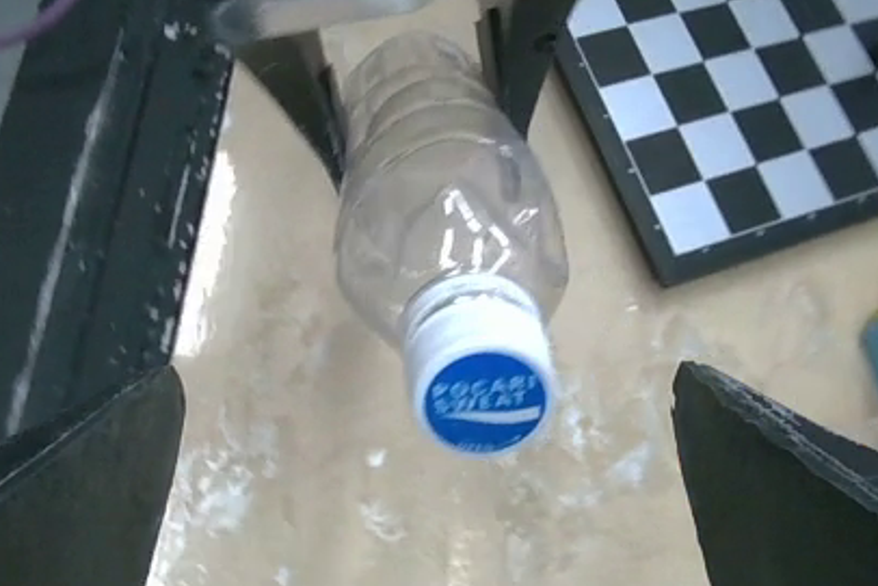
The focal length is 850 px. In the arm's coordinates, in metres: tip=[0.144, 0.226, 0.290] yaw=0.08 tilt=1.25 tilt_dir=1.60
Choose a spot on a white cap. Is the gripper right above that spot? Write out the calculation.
White cap: at (476, 351)
Going straight down, the gripper lands at: (415, 407)
Offset right in the picture: about 0.011 m
Offset up in the picture: about 0.010 m
Picture right, in the arm's axes = (cos(yaw), sin(yaw)) = (cos(0.08), sin(0.08)) = (0.997, 0.080)
Picture up, in the arm's axes = (-sin(yaw), cos(yaw)) = (-0.080, 0.997)
Move = offset right * picture right + offset up * picture up = 0.011 * (0.997, 0.080) + 0.010 * (-0.080, 0.997) = (0.010, 0.011) m
New position = tip + move = (0.144, 0.226) + (0.010, 0.011) = (0.154, 0.237) m
Length of the move = sqrt(0.010^2 + 0.011^2) = 0.015 m
Lined up (within 0.02 m)? 0.015 < 0.02, so yes
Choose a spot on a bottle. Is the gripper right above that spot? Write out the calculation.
Bottle: at (448, 228)
Going straight down, the gripper lands at: (415, 407)
Offset right in the picture: about 0.009 m
Offset up in the picture: about 0.045 m
Picture right, in the arm's axes = (cos(yaw), sin(yaw)) = (cos(0.08), sin(0.08)) = (0.997, 0.080)
Picture up, in the arm's axes = (-sin(yaw), cos(yaw)) = (-0.080, 0.997)
Move = offset right * picture right + offset up * picture up = 0.009 * (0.997, 0.080) + 0.045 * (-0.080, 0.997) = (0.005, 0.046) m
New position = tip + move = (0.144, 0.226) + (0.005, 0.046) = (0.149, 0.272) m
Length of the move = sqrt(0.005^2 + 0.046^2) = 0.046 m
Lined up (within 0.02 m)? 0.046 >= 0.02, so no
